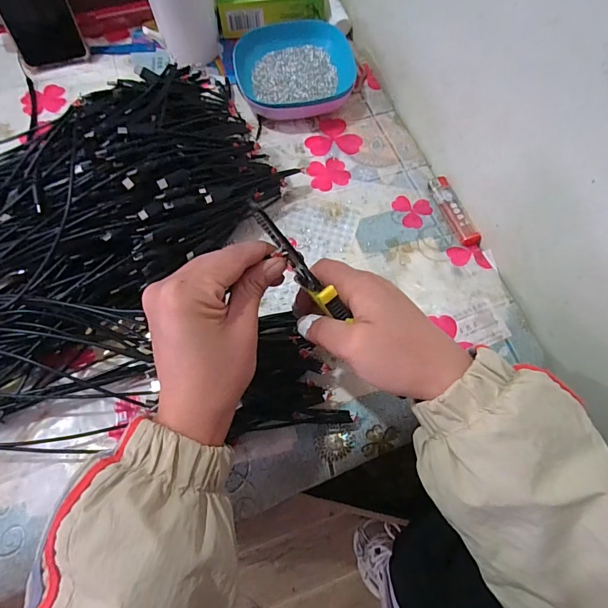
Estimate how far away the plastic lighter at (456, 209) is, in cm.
44.1
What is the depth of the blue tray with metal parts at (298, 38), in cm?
50.2
